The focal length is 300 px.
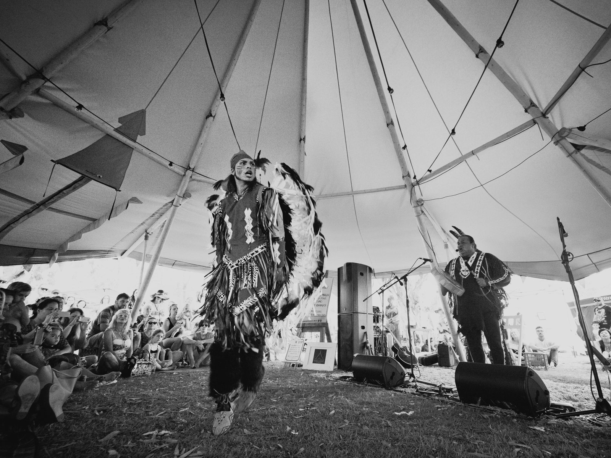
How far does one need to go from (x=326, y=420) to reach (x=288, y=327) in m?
0.71

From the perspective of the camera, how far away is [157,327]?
18.0 ft

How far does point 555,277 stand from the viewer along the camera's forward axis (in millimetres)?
7430

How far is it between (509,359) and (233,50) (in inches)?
243

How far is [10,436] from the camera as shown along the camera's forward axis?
1483 mm

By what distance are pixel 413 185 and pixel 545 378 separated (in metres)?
3.95

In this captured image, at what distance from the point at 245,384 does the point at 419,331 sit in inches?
456

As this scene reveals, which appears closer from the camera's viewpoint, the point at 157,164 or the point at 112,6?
the point at 112,6

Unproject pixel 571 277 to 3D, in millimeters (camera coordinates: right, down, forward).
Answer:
(2092, 381, 2316)

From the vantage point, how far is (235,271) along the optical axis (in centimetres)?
213

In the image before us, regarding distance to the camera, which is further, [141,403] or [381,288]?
[381,288]

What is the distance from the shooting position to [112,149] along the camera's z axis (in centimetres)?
506

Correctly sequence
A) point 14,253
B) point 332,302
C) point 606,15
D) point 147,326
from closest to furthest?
point 606,15 → point 147,326 → point 14,253 → point 332,302

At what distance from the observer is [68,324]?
4.98m

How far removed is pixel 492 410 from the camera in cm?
230

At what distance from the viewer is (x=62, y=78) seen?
3992 mm

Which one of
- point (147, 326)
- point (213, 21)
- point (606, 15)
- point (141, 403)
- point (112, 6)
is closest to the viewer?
point (141, 403)

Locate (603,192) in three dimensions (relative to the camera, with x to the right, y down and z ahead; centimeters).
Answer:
(343, -42, 338)

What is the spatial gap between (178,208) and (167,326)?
256 centimetres

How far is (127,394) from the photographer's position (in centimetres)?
279

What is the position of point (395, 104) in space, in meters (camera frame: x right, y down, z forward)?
(1.70, -2.34, 5.60)

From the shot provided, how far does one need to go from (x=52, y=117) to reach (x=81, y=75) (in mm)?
810

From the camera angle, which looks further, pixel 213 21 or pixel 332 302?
pixel 332 302
